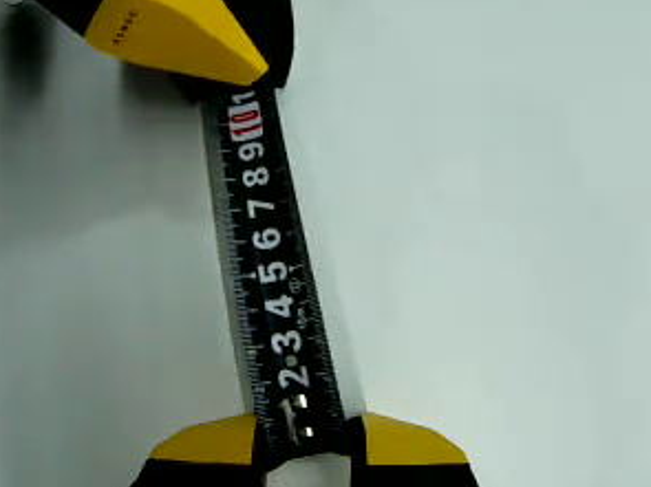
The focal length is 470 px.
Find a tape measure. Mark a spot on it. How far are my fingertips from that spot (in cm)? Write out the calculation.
Where the fingertips would meet: at (321, 400), depth: about 12.5 cm
Tape measure: at (276, 322), depth: about 11.6 cm
Forward = object depth - fingertip depth = 11.6 - 12.5 = -0.9 cm
Right of the fingertips: about -1.2 cm
Down from the fingertips: about -2.7 cm
Distance = sqrt(forward^2 + right^2 + down^2) = sqrt((-0.9)^2 + (-1.2)^2 + (-2.7)^2) = 3.1 cm
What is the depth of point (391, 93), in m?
0.164
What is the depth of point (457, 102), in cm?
16.2
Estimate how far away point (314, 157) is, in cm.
15.5
